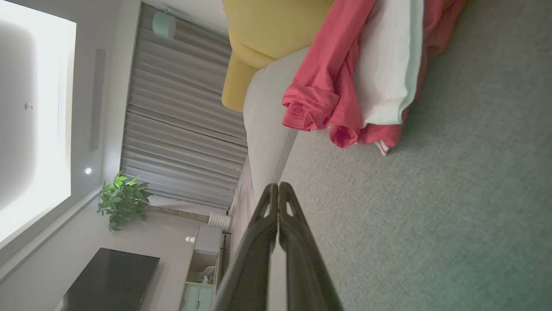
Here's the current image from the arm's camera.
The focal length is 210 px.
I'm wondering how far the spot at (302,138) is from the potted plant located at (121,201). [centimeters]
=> The distance is about 347.1 centimeters.
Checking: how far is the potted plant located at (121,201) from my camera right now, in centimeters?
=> Roughly 296.8 centimeters.
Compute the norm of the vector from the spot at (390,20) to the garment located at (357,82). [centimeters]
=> 4.5 centimeters
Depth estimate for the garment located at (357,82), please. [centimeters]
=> Close to 17.2 centimeters.
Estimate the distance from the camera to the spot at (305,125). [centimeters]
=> 20.4 centimeters, roughly.
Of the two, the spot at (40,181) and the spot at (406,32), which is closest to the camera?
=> The spot at (406,32) is nearer the lens.
